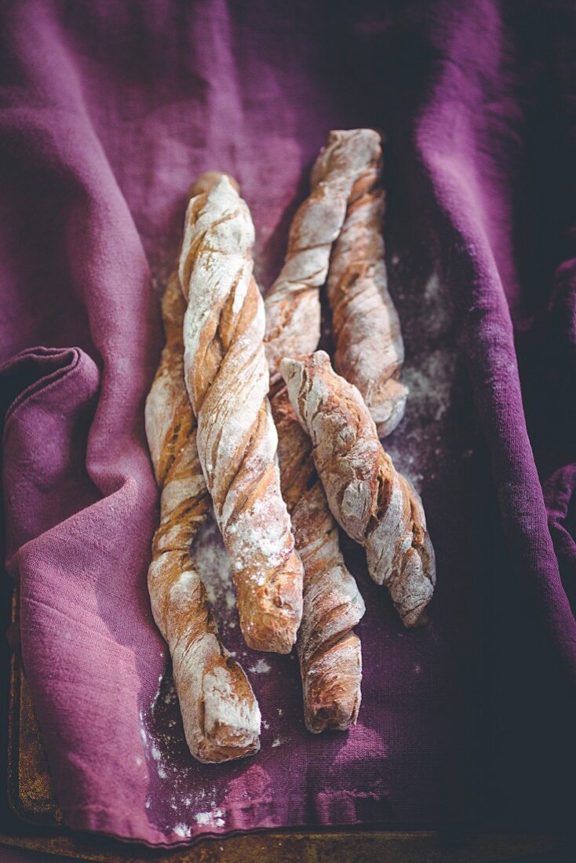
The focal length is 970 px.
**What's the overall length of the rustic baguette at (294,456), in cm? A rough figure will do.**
29 cm

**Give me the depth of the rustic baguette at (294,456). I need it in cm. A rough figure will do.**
48 cm

